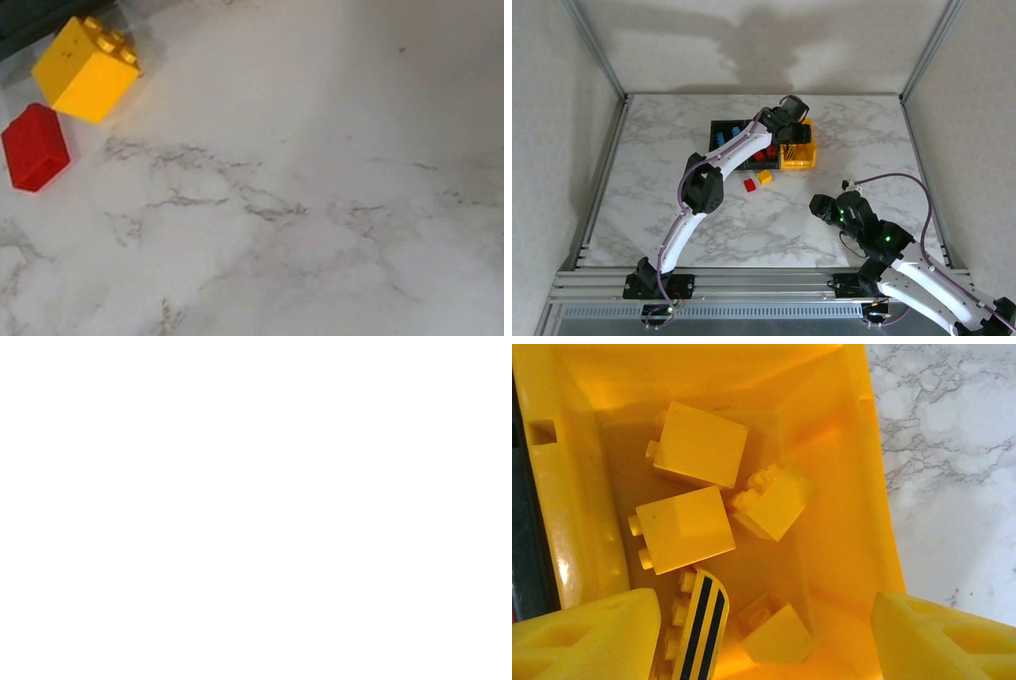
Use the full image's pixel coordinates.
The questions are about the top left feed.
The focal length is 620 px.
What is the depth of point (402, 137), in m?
0.232
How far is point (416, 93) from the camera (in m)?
0.233
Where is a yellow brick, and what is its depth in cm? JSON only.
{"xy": [87, 68], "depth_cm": 30.0}
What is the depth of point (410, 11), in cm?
24.2
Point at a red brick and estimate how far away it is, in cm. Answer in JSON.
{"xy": [33, 148], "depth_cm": 33.2}
